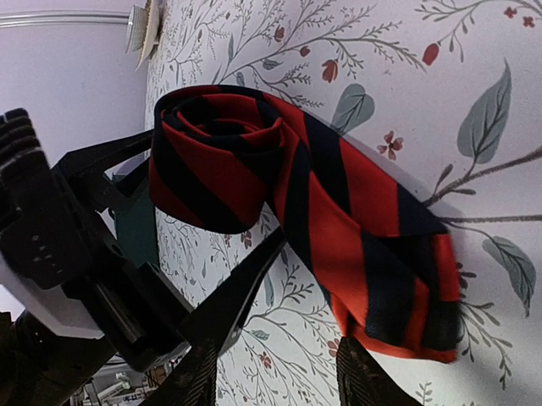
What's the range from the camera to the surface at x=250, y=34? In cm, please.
about 18.6 cm
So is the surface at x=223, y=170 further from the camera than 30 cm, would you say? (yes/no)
no
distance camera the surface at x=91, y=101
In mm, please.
about 625 mm
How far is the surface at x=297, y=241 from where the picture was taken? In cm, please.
about 11.9 cm
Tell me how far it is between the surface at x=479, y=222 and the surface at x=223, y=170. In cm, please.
about 10.1 cm
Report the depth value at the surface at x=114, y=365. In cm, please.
about 71.0 cm
